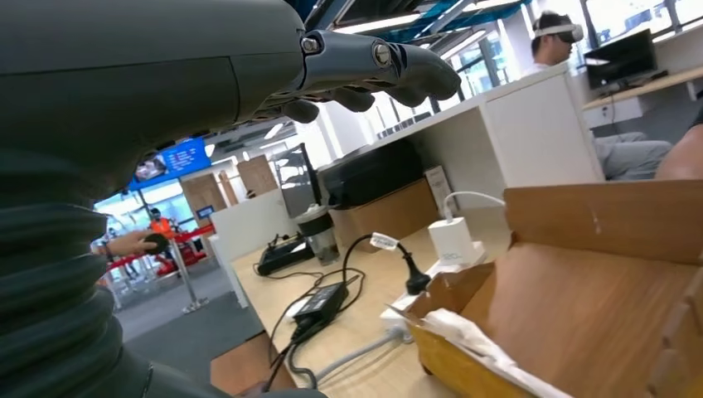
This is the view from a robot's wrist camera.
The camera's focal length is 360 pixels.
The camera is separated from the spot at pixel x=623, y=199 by 27.0 centimeters.
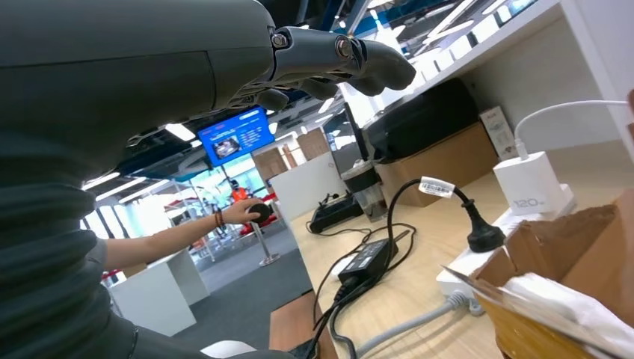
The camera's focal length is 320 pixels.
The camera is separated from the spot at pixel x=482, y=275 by 21.3 centimeters.
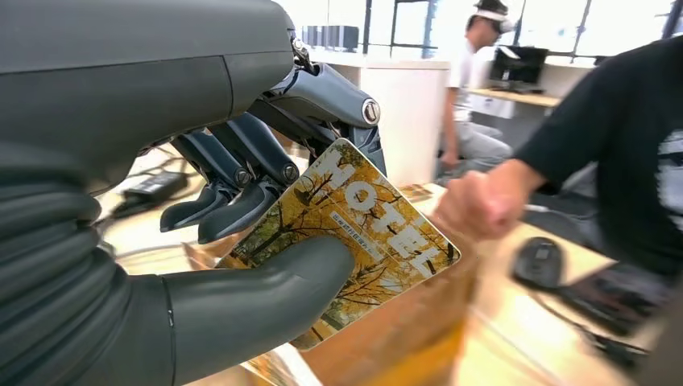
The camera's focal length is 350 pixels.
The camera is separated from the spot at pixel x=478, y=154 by 196.4 centimeters.
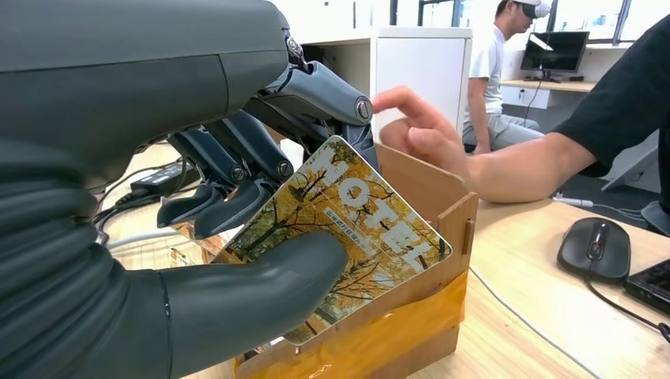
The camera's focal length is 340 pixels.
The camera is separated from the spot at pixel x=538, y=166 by 50.1 centimeters.
